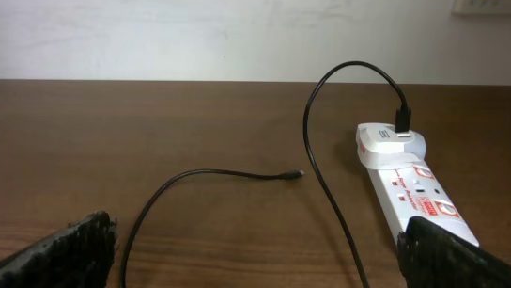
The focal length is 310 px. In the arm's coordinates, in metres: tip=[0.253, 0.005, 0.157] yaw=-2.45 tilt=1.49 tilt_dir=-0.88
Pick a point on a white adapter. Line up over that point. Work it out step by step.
White adapter: at (391, 152)
Spot straight below the gripper: below the picture
Error right in the picture: about 0.140 m
Error up in the picture: about 0.206 m
Picture right, in the arm's axes = (cos(yaw), sin(yaw)) = (cos(-2.45), sin(-2.45)) = (-0.770, -0.638)
Picture up, in the arm's axes = (-sin(yaw), cos(yaw)) = (0.638, -0.770)
Move = error right * picture right + error up * picture up = 0.140 * (-0.770, -0.638) + 0.206 * (0.638, -0.770) = (0.024, -0.248) m
New position = tip + move = (0.253, 0.005) + (0.024, -0.248) = (0.277, -0.243) m
Distance to move = sqrt(0.024^2 + (-0.248)^2) = 0.249 m
Already lined up (within 0.02 m)? 0.249 >= 0.02, so no
